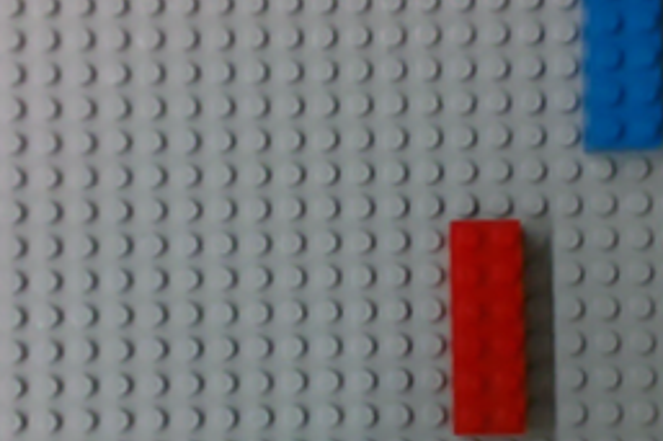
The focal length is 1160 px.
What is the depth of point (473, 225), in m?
0.258
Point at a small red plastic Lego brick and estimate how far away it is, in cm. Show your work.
Position in the image: (486, 241)
Endpoints: (485, 223), (491, 434)
Size in the image = sqrt((491 - 485)^2 + (434 - 223)^2) = 211 px
True size ≈ 4.6 cm
Depth = focal length * true size / size in the image = 1160 * 4.6 / 211 = 25.3 cm
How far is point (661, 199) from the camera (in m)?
0.267
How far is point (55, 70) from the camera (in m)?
0.267
